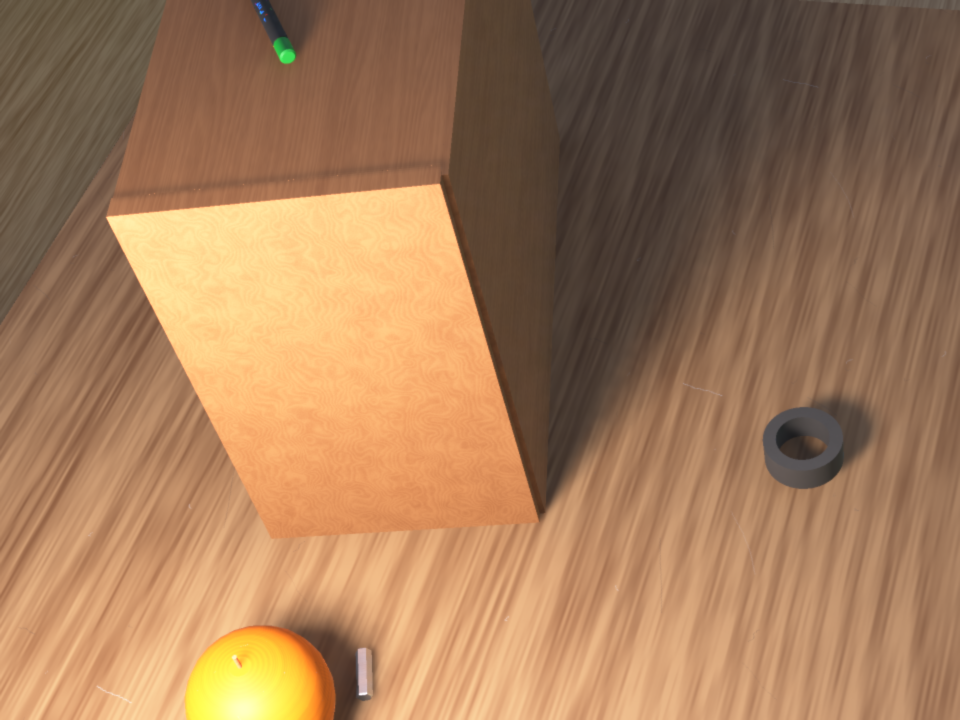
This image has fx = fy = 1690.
### I'm trying to figure out how much farther back point x=858, y=167 is than point x=828, y=469. Any idea?
A: 169 mm
B: 79 mm
A

### I'm trying to tell which is farther from the camera, point x=66, y=111 or point x=360, y=446.
A: point x=66, y=111
B: point x=360, y=446
A

### Verify: point x=552, y=179 has smaller depth from the camera than point x=50, y=209.
A: No
B: Yes
B

### How far does point x=360, y=446 sit from point x=524, y=289?
A: 141 mm
B: 246 mm
A

### Has point x=524, y=289 got more than 470 mm of space between it and the camera?
A: Yes
B: No
A

### For the log: distance between point x=66, y=111 and point x=828, y=469?
A: 359 mm
B: 780 mm
C: 1695 mm
C

